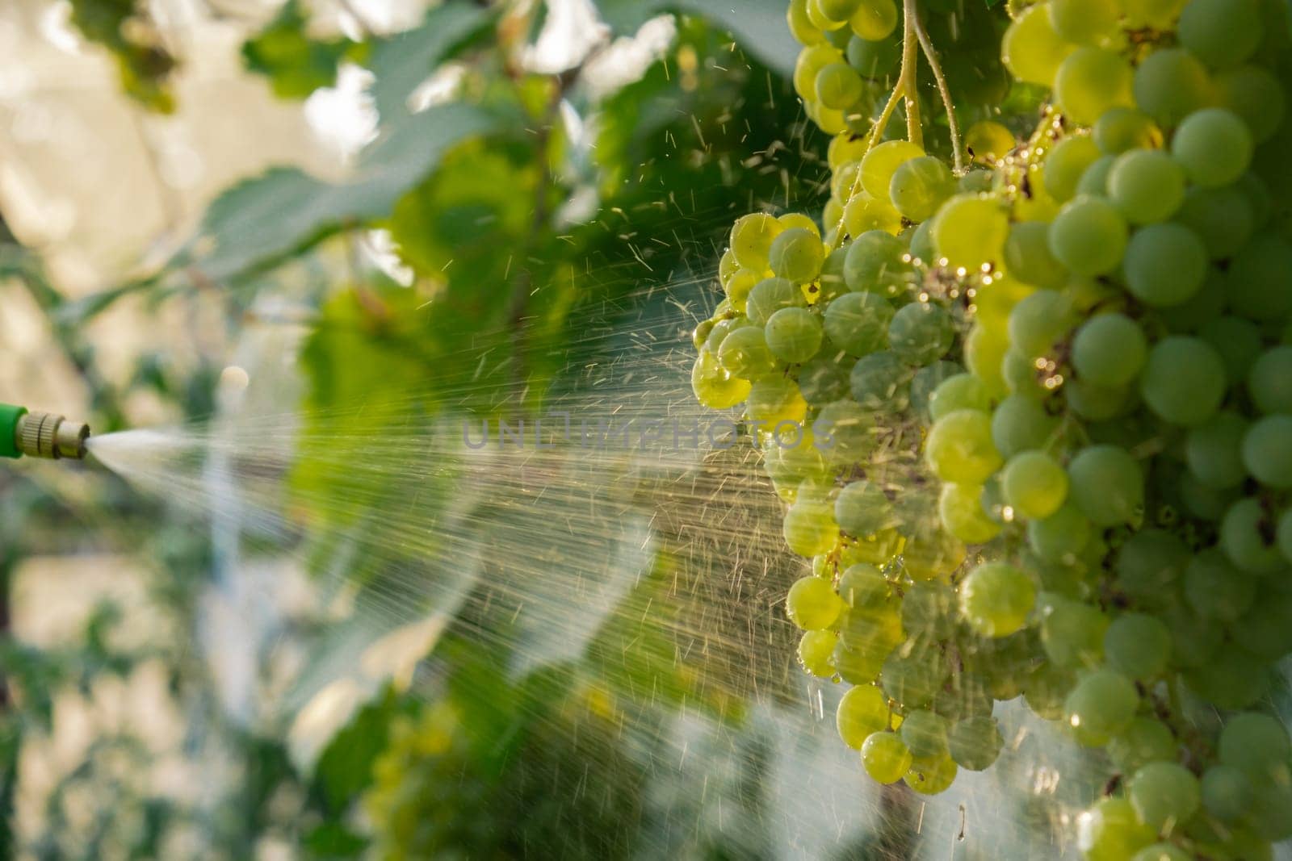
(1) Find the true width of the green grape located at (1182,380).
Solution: 1.6 cm.
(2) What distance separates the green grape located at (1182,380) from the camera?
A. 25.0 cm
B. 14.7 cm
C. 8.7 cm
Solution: A.
